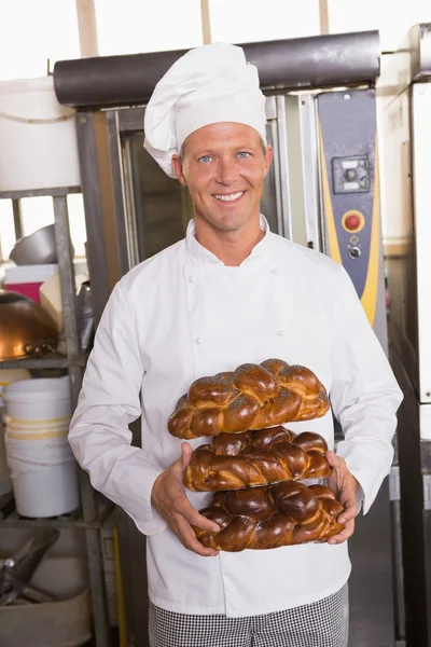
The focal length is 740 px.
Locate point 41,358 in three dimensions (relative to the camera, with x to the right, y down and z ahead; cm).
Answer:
(-55, 11, 231)

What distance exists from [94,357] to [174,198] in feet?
2.83

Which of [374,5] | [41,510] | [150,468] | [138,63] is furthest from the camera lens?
[374,5]

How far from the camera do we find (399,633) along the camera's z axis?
235 cm

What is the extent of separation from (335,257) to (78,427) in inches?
38.0

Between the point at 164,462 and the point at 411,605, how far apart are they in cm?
138

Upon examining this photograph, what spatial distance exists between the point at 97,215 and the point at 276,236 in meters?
0.81

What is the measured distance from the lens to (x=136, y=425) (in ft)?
7.28

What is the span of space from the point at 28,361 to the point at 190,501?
117 cm

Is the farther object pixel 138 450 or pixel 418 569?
pixel 418 569

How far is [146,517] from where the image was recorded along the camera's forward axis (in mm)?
1298

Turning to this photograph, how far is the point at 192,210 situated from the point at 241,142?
2.70 feet

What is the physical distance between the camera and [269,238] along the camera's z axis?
56.6 inches

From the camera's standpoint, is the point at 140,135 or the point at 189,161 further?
the point at 140,135

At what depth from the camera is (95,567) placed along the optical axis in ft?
7.68

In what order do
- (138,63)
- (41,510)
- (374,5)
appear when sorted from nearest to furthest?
(138,63)
(41,510)
(374,5)

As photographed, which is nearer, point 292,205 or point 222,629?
point 222,629

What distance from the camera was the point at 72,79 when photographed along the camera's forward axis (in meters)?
1.99

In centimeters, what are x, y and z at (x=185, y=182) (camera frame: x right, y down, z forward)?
(-6, -27, 142)

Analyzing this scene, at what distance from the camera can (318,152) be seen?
6.65 ft

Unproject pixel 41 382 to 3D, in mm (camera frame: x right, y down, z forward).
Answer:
(-552, 186, 2344)

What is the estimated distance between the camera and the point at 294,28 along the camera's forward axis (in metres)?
3.74

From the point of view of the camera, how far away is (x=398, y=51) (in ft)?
7.19
